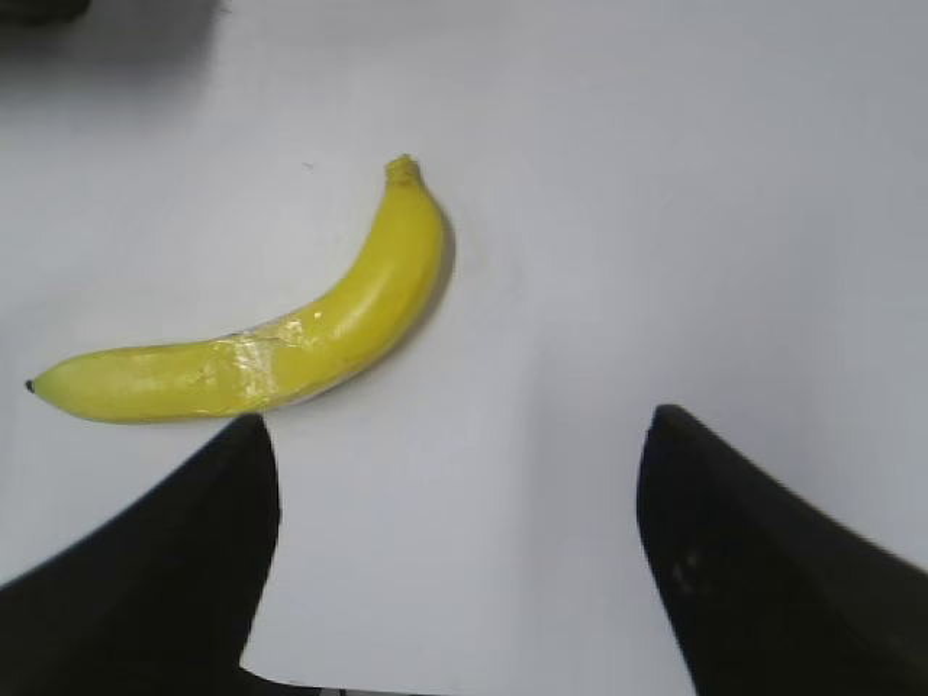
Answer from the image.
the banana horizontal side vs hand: left
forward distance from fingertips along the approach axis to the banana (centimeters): 15.9
